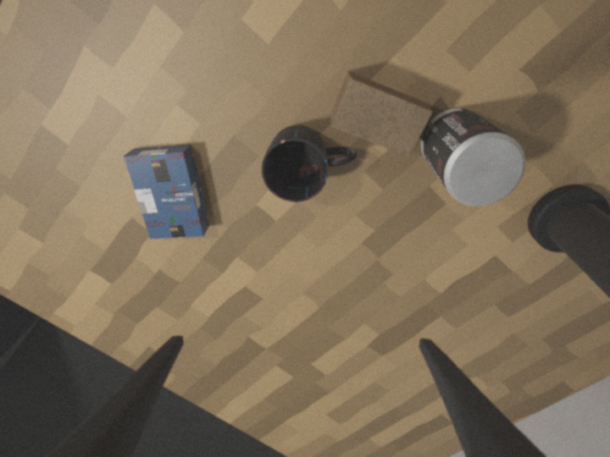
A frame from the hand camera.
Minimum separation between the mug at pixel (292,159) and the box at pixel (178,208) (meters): 0.09 m
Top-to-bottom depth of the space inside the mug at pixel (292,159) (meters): 0.06 m
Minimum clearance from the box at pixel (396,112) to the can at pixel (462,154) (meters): 0.02 m
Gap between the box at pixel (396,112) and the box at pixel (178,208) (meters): 0.17 m
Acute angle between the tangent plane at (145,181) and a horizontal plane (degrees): 0°
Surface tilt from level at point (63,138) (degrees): 0°
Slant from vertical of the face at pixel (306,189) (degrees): 1°
